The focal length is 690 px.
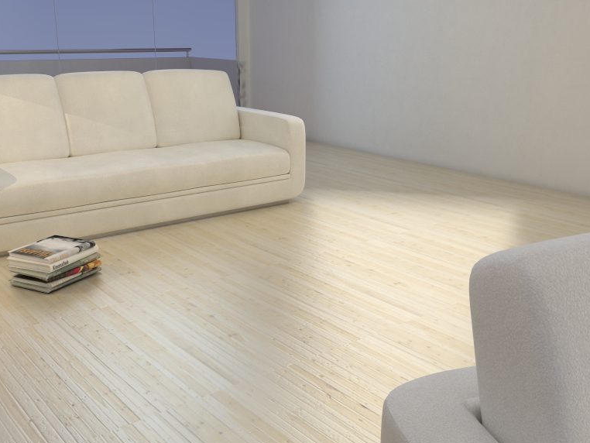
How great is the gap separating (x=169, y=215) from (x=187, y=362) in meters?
1.77

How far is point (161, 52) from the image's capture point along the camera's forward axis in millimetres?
7226

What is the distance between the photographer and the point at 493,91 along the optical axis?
5.32 meters

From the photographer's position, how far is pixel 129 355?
2480 millimetres

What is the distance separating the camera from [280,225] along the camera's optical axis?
410cm

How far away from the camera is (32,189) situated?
3.55m

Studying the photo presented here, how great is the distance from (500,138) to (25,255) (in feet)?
12.1

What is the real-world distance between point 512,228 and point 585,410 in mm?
3337

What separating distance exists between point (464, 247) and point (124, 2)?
472cm

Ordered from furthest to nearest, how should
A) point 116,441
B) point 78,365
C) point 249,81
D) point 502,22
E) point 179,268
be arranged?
point 249,81 → point 502,22 → point 179,268 → point 78,365 → point 116,441

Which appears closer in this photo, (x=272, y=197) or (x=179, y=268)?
(x=179, y=268)

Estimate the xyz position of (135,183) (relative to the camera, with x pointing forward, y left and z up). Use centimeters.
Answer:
(388, 89, 21)

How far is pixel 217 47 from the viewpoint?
25.0 ft

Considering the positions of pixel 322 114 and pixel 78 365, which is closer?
pixel 78 365

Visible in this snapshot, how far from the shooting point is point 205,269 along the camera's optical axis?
3362 mm

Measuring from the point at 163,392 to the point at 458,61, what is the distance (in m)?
4.17

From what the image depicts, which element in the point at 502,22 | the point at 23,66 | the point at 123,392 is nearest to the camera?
the point at 123,392

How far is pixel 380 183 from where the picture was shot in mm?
5214

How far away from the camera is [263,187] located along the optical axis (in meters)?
4.45

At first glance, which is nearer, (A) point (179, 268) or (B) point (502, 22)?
(A) point (179, 268)

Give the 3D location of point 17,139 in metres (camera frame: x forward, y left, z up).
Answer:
(3.99, 1.58, 0.47)

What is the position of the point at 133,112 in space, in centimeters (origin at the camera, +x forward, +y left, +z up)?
(442, 103, 69)

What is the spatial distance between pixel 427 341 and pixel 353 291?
0.56 meters
